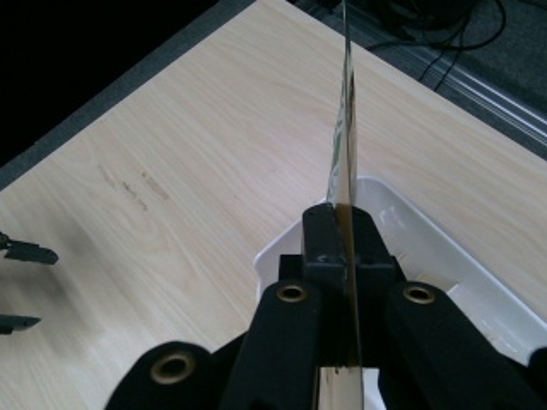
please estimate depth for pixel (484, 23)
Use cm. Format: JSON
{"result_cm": 130.6}
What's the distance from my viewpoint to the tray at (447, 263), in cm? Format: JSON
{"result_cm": 29.0}
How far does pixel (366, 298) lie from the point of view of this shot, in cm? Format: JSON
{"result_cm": 7.8}
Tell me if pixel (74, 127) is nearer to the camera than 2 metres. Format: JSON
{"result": true}
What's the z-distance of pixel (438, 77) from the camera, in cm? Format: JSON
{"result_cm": 124.3}
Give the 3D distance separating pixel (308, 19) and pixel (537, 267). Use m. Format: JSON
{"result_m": 0.418}
